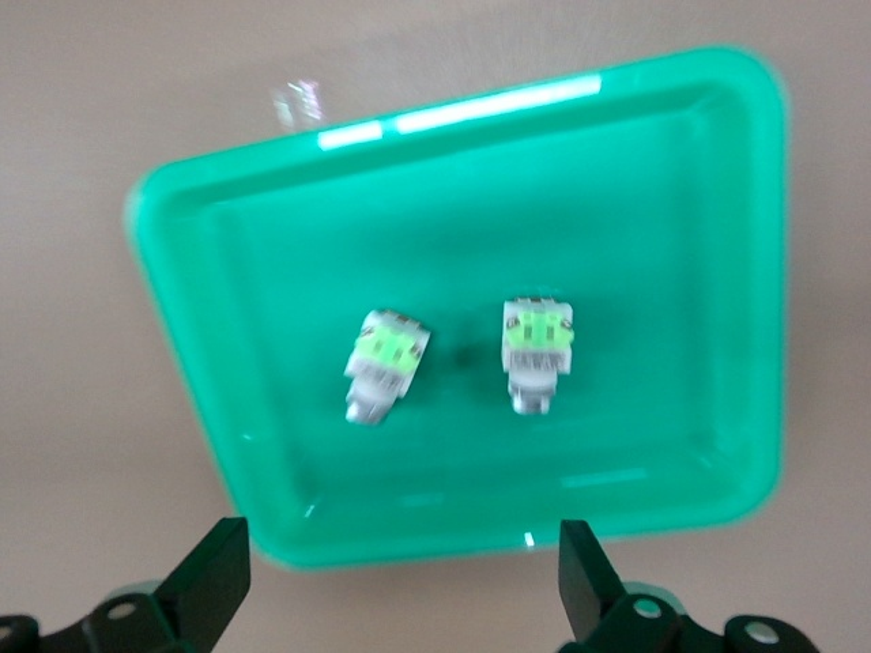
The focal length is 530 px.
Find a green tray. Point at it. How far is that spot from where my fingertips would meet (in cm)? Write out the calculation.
Where the fingertips would meet: at (406, 531), depth ~ 16.4 cm
Green tray: at (615, 191), depth ~ 28.1 cm
Forward = object depth - fingertip depth = 28.1 - 16.4 = 11.7 cm
Right of the fingertips ~ 10.4 cm
Down from the fingertips ~ -13.8 cm
Total distance = sqrt(forward**2 + right**2 + down**2) = sqrt(11.7**2 + 10.4**2 + (-13.8)**2) = 20.9 cm
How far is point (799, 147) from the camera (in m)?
0.269
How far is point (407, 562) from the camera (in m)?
0.387
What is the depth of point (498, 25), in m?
0.257
